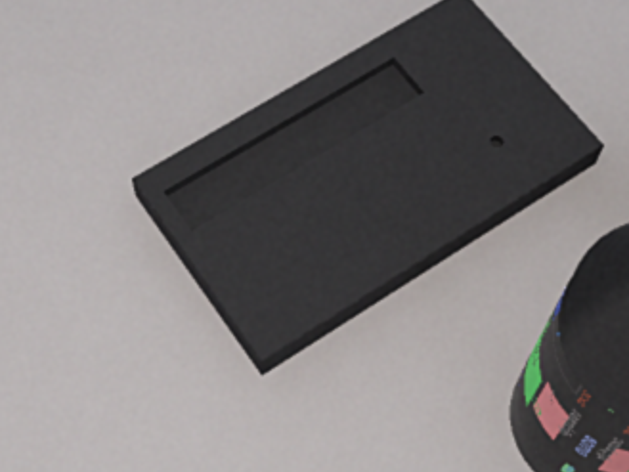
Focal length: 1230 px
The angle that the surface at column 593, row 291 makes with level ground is 62 degrees.
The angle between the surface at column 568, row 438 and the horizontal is 90 degrees.
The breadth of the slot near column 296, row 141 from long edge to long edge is 1.8 cm.
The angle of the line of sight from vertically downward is 26 degrees.
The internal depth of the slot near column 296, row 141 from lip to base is 0.5 cm.
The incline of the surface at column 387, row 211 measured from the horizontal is 0 degrees.
